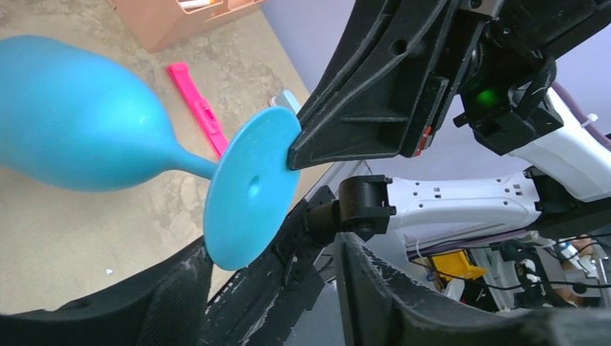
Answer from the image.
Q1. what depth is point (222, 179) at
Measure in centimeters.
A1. 12.6

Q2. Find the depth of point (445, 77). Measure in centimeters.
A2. 20.3

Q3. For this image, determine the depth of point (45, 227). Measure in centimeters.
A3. 29.7

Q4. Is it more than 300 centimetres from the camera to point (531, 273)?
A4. No

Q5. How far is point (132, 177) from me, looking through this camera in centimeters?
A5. 17.4

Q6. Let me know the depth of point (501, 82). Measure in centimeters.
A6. 27.2

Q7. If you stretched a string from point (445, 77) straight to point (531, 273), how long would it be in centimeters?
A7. 124.8

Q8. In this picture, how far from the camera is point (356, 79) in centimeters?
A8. 17.7

